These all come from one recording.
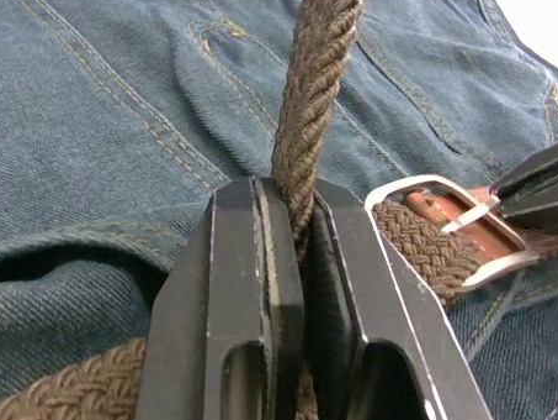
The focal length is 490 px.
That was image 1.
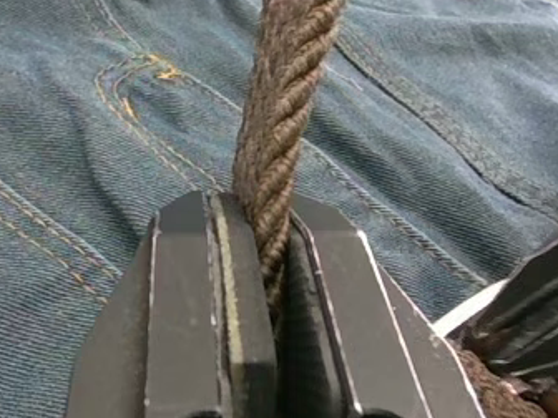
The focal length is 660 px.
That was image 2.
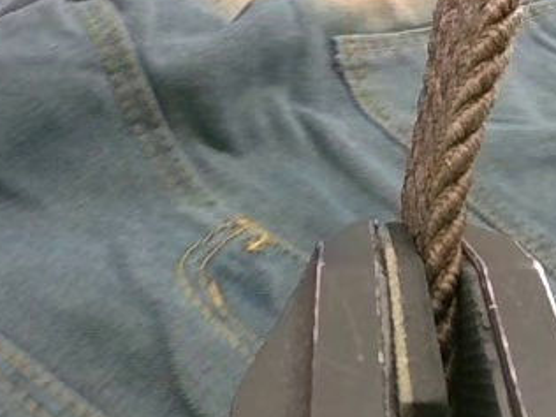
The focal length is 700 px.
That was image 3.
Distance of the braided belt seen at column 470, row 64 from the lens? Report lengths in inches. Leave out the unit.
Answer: 2.9
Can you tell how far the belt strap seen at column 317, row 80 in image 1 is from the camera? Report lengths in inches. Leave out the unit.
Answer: 2.9
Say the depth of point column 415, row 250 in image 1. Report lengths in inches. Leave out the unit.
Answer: 5.2
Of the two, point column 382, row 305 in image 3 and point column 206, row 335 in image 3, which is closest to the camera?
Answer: point column 382, row 305 in image 3
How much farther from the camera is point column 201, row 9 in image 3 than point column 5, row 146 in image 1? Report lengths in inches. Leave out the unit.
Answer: 5.7
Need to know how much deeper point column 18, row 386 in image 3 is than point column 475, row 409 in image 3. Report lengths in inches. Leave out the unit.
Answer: 4.5
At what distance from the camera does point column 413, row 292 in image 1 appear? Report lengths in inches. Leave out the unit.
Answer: 2.6
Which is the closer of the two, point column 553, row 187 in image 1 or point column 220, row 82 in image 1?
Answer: point column 553, row 187 in image 1
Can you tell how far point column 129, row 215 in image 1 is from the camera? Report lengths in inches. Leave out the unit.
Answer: 5.3
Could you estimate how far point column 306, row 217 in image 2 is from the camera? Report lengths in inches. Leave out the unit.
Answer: 3.1
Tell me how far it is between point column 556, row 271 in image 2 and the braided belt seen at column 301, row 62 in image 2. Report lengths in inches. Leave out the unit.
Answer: 3.1
